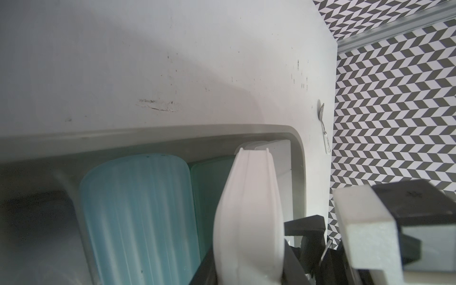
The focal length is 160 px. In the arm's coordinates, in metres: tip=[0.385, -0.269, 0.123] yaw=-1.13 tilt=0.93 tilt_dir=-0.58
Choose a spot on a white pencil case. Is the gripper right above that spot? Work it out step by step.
White pencil case: at (246, 209)
Going straight down, the gripper lands at: (175, 206)
Offset right in the image ≈ -0.013 m (as if seen from straight overhead; perspective puts the point's pixel right of the landing spot)
Offset up in the image ≈ 0.024 m
Image right, in the arm's axes = (cos(yaw), sin(yaw)) = (cos(-1.13), sin(-1.13)) = (0.427, -0.904)
Image up, in the arm's axes = (-sin(yaw), cos(yaw)) = (0.904, 0.427)
Move = offset right × image right + offset up × image up = -0.013 × (0.427, -0.904) + 0.024 × (0.904, 0.427) = (0.016, 0.022) m
Target = tip + move = (0.385, -0.269) + (0.016, 0.022) = (0.401, -0.247) m
Distance to move = √(0.016² + 0.022²) = 0.027 m
Lined up (within 0.02 m)? 0.027 ≥ 0.02, so no
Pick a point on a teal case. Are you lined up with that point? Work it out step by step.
Teal case: at (138, 209)
Going straight down, the gripper lands at: (175, 206)
Offset right in the image ≈ -0.030 m
Offset up in the image ≈ 0.005 m
Image right, in the arm's axes = (cos(yaw), sin(yaw)) = (cos(-1.13), sin(-1.13)) = (0.427, -0.904)
Image up, in the arm's axes = (-sin(yaw), cos(yaw)) = (0.904, 0.427)
Move = offset right × image right + offset up × image up = -0.030 × (0.427, -0.904) + 0.005 × (0.904, 0.427) = (-0.008, 0.029) m
Target = tip + move = (0.385, -0.269) + (-0.008, 0.029) = (0.377, -0.240) m
Distance to move = √((-0.008)² + 0.029²) = 0.030 m
Lined up (within 0.02 m)? 0.030 ≥ 0.02, so no
